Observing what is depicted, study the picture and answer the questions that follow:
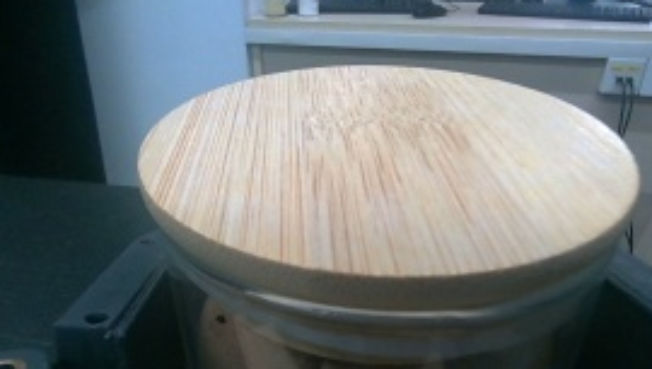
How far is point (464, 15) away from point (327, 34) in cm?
37.8

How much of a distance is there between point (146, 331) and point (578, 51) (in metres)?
1.43

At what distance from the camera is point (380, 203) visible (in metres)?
0.06

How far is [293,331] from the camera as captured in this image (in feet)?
0.18

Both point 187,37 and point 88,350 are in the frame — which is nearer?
point 88,350

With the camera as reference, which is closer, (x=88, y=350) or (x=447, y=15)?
(x=88, y=350)

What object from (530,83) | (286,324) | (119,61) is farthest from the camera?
(119,61)

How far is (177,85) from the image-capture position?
5.385ft

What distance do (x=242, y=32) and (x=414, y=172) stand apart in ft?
5.07

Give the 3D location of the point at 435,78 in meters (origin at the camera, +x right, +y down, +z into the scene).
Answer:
(0.020, -0.019, 0.098)

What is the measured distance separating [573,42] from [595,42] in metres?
0.05

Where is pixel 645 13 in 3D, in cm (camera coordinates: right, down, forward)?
(80.0, -42.7, 134.9)

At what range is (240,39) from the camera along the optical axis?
5.055ft

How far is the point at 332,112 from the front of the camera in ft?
0.28

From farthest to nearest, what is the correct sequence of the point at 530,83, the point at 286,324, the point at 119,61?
the point at 119,61
the point at 530,83
the point at 286,324

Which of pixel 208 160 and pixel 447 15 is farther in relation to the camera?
pixel 447 15

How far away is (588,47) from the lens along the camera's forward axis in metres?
1.29

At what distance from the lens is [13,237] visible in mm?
638

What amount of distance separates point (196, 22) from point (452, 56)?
2.399 ft

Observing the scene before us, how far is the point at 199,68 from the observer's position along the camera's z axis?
1602mm

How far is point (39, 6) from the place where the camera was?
1284mm

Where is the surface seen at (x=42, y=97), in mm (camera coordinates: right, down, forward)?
(-742, -226, 1378)

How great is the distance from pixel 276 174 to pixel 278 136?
0.039ft
